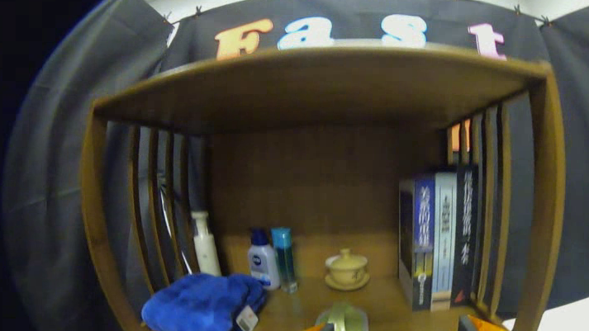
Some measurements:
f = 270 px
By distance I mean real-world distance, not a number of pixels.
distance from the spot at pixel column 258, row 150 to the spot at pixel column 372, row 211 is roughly 0.310 m
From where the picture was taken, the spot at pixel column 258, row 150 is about 0.641 m away.
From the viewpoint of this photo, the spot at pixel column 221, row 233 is 0.644 m away.
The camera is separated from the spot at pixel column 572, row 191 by 0.691 m.
